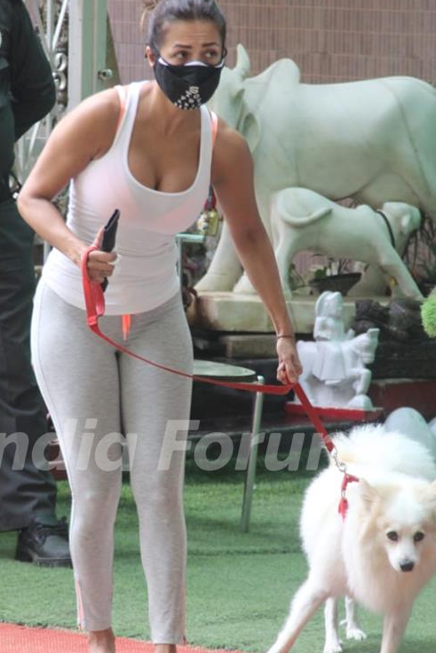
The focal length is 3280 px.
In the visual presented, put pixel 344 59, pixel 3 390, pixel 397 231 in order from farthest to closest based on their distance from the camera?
1. pixel 344 59
2. pixel 397 231
3. pixel 3 390

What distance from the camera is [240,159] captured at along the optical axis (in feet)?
24.2

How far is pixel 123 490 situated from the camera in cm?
1274

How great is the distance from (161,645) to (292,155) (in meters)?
7.98

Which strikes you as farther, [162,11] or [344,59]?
[344,59]

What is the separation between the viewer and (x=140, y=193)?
7013mm

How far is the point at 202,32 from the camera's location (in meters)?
6.96

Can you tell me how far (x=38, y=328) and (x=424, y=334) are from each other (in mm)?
7864

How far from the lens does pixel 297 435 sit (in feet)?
45.6

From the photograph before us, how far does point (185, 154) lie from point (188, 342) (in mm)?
501

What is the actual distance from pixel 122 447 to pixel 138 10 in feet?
38.3

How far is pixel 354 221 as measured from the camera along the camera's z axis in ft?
49.1

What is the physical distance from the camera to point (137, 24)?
1899cm

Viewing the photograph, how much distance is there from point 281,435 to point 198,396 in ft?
1.48

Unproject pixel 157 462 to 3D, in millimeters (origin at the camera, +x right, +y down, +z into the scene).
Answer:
(-134, 303, 7293)

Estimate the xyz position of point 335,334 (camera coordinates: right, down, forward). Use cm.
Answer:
(51, 4, 1415)

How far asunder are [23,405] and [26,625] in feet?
4.83

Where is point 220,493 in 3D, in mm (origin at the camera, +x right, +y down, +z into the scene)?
(10, 655, 12839)

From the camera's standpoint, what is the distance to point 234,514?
12.1 meters

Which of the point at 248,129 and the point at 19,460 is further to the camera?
the point at 248,129

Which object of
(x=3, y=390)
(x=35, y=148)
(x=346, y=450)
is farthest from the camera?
(x=35, y=148)

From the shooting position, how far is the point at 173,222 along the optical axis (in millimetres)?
7151

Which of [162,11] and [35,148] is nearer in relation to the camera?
[162,11]
